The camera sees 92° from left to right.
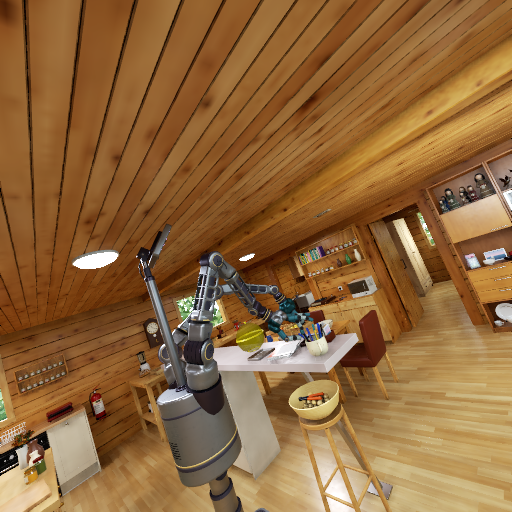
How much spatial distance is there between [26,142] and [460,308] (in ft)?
19.323

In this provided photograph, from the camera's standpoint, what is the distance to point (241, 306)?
6.650 m

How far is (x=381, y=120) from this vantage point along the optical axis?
144.7 cm

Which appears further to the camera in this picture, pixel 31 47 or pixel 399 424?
pixel 399 424

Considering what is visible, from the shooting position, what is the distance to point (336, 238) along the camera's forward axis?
4861mm

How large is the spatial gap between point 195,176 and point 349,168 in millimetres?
1067

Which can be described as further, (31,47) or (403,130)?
(403,130)

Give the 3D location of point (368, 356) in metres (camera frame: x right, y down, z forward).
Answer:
(1.264, 1.129, 2.747)

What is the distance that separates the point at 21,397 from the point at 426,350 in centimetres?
590.7

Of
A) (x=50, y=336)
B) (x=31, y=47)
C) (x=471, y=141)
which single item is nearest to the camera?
(x=31, y=47)

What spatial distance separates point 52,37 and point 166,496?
11.679 ft

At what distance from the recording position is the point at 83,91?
25.93 inches

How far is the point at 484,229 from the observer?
3092 mm

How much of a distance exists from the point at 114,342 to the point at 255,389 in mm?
3307

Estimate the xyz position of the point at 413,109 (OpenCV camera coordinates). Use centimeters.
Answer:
(89.7, -83.4, 139.2)

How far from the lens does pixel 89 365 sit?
4.221 metres

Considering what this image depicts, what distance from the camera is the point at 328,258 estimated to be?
5.062 meters

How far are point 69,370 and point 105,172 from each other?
4502 millimetres

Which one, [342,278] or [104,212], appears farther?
[342,278]

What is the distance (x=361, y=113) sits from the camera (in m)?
1.288

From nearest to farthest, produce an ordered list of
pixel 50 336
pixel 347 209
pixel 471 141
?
pixel 471 141, pixel 347 209, pixel 50 336

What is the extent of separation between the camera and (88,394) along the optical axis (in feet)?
13.420

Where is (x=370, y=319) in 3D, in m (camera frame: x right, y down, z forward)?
(1.335, 0.740, 2.850)
